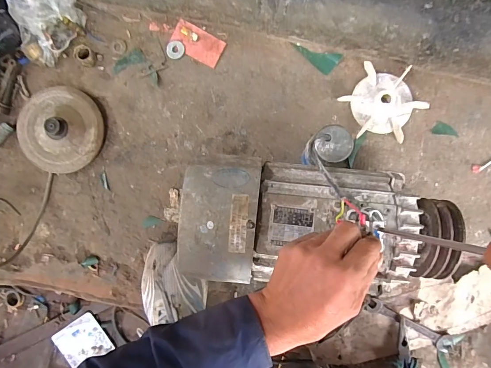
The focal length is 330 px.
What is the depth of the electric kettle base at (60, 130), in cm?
54.6
